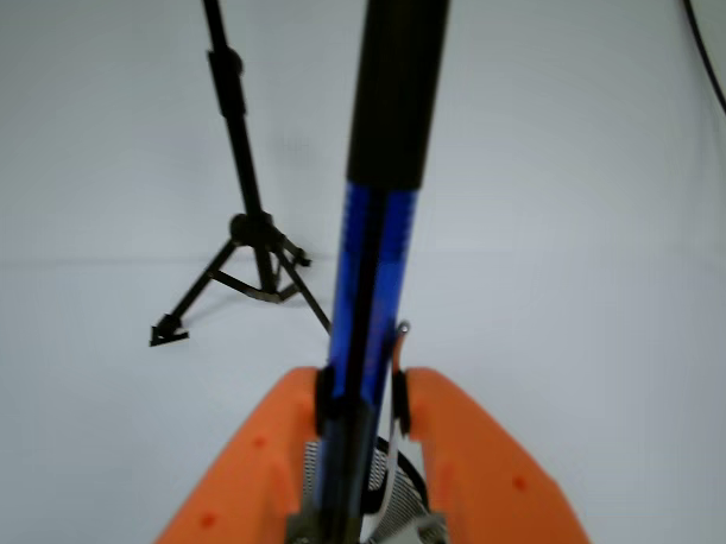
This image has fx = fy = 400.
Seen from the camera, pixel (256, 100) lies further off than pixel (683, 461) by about 0.11 m.
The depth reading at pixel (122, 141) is 0.39 m.
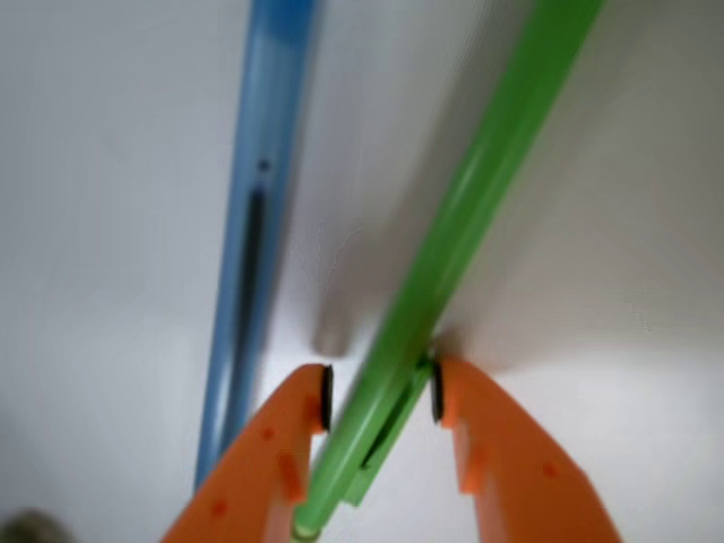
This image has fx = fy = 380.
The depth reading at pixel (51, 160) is 0.06 m.
